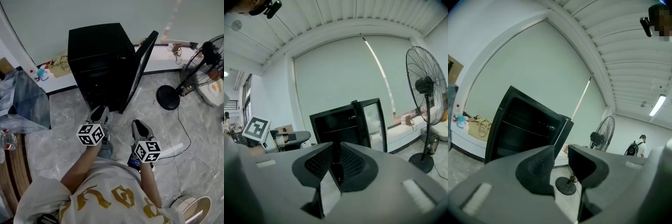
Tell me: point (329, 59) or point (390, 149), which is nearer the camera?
The nearer one is point (390, 149).

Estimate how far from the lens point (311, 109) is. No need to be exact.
Close to 1130 mm.

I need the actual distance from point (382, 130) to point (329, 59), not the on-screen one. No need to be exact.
1361 mm

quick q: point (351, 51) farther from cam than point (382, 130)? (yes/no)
Yes.

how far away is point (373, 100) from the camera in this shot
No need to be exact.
462 mm, roughly.

